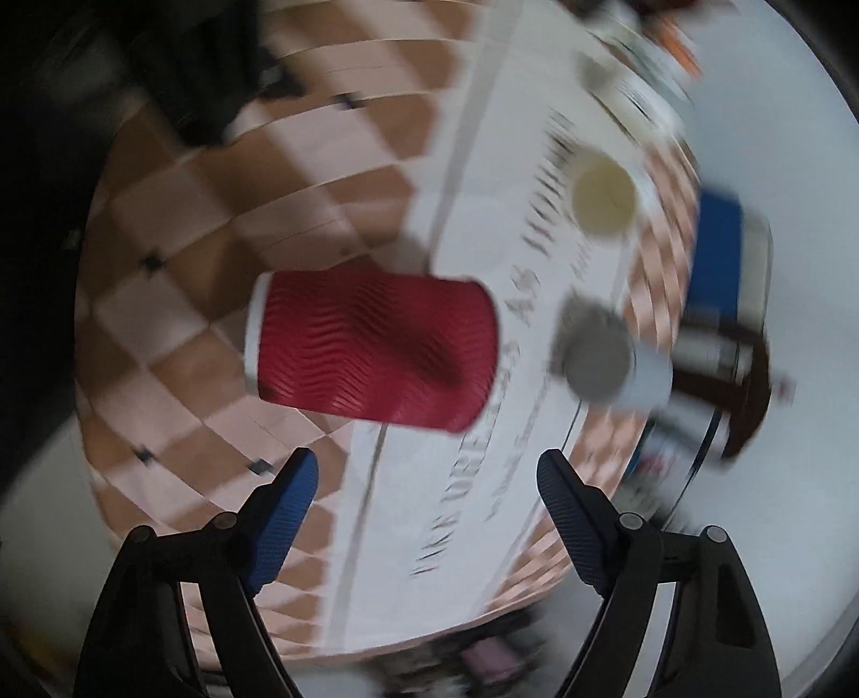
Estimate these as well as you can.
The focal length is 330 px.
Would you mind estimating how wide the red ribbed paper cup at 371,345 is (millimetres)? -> I'd put it at 67 millimetres.
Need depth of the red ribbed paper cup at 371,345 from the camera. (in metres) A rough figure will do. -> The depth is 0.13 metres.
